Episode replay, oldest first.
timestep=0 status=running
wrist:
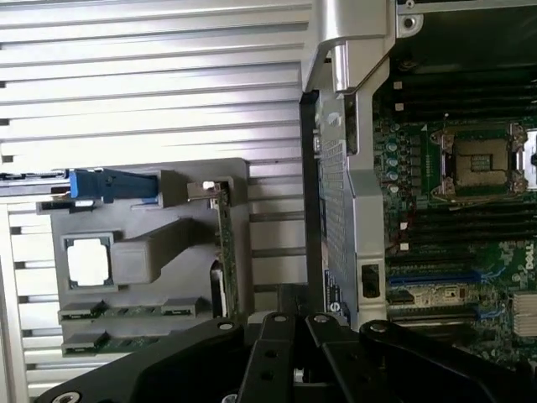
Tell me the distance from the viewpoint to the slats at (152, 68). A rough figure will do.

Maybe 36 cm.

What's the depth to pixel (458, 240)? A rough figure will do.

Estimated at 34 cm.

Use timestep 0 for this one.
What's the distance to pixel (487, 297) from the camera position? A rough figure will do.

Approximately 34 cm.

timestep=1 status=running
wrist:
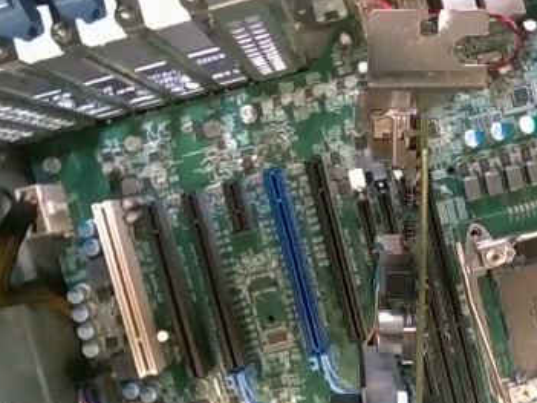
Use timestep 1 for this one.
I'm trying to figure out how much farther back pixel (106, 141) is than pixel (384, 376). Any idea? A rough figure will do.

About 16 cm further away.

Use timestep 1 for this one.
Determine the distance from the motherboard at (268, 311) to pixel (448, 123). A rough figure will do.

It's about 13 cm.

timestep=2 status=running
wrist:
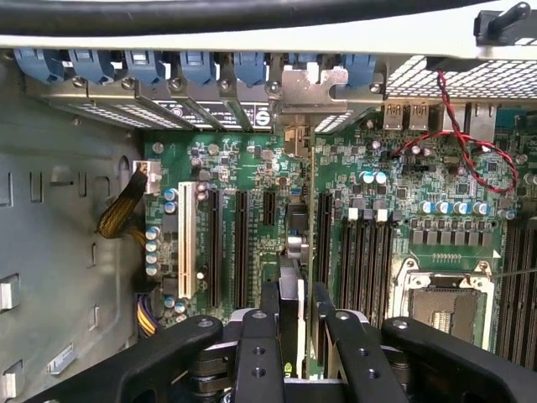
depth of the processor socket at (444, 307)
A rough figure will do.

Around 25 cm.

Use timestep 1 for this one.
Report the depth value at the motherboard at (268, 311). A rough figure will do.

Looks like 30 cm.

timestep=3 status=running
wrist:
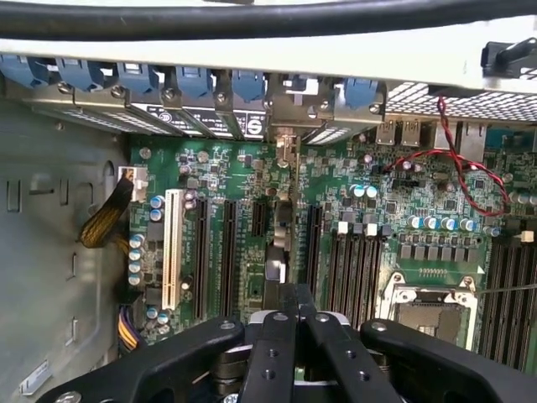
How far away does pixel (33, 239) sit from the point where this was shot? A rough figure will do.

About 15 cm.

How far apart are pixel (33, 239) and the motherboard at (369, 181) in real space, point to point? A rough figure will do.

That's roughly 21 cm.

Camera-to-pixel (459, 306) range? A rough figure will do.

About 25 cm.

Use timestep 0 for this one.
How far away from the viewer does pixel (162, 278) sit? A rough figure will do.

Estimated at 36 cm.

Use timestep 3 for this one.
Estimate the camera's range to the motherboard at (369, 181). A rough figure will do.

It's roughly 24 cm from the lens.

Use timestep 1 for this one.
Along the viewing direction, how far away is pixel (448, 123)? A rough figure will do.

About 28 cm.

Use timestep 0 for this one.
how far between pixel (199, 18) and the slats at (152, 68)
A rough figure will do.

Looks like 7 cm.

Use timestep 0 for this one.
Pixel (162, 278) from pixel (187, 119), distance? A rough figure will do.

Around 18 cm.

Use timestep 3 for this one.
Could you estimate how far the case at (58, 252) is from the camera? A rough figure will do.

Depth: 17 cm.

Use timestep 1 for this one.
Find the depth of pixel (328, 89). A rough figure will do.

Roughly 29 cm.

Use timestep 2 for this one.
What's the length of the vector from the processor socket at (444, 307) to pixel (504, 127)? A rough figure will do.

Roughly 14 cm.

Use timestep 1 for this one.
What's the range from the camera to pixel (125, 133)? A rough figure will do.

I'd say 31 cm.

